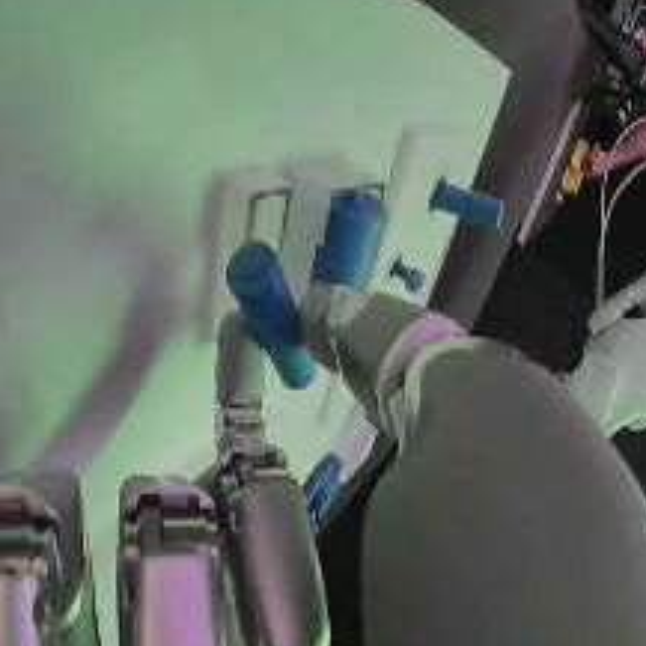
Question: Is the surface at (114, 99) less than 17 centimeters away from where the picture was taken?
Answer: yes

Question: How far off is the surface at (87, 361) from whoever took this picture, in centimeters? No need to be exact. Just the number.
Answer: 11

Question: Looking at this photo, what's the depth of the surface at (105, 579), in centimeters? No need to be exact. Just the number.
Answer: 15

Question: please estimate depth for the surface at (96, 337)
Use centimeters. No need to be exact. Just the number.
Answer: 11

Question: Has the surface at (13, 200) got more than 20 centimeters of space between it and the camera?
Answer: no

